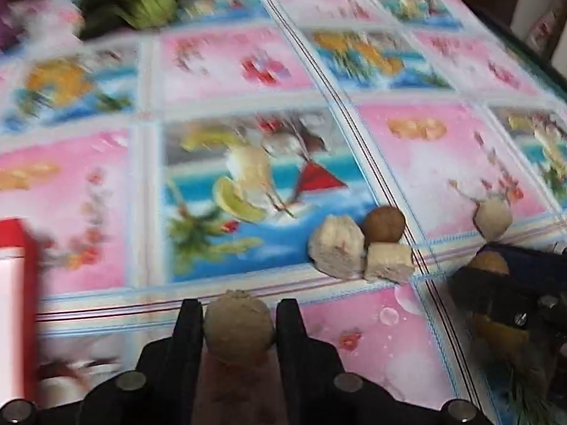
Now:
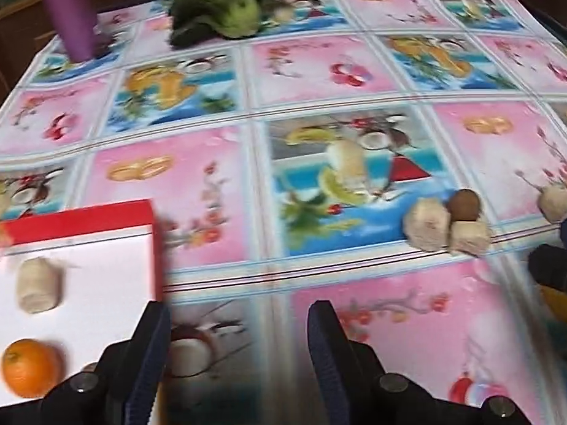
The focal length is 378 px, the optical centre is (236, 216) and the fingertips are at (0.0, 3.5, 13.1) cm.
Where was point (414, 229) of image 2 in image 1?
[321, 253]
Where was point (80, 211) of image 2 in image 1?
out of view
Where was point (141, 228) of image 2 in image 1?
[12, 250]
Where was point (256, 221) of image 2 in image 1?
[139, 239]
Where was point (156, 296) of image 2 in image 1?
[23, 328]
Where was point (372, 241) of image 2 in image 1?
[272, 264]
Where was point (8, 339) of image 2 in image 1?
out of view
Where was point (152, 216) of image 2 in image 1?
[25, 236]
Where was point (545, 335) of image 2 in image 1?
[480, 372]
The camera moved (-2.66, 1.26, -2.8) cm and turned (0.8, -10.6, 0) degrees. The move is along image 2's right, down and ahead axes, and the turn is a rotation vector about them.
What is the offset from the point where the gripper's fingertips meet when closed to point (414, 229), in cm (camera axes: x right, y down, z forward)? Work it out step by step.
Match in image 1: (321, 253)
Lens distortion: significant, but it mostly cancels in the depth
With the camera's turn undone = (321, 253) rotated by (-0.8, 10.6, 0) degrees = (399, 261)
Disparity in y = 261 − 229 = 32 px
Pixels from centre = 261 − 216 = 45 px
Depth = (focal length × move down − pixels from centre × move ahead) ÷ disparity = (378 × 1.26 − 45 × (-2.8)) ÷ 32 = (476.28 − (-126)) ÷ 32 = 602.28 ÷ 32 = 18.8 cm
Right of the camera ≈ 9.6 cm
Down from the camera ≈ 0.7 cm
From the fingertips = (right, down, depth) − fingertips = (9.6, 0.7, 18.8) − (0.0, 3.5, 13.1) = (9.6, -2.8, 5.7) cm
Between the fingers? no
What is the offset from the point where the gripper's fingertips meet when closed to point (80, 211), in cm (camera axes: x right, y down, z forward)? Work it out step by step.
Match in image 1: out of view, so can't triangulate
Depth by eye ≈ 21.5 cm
Right of the camera ≈ -9.4 cm
Down from the camera ≈ -0.3 cm
From the fingertips = (right, down, depth) − fingertips = (-9.4, -0.3, 21.5) − (0.0, 3.5, 13.1) = (-9.4, -3.8, 8.4) cm
Between the fingers? no
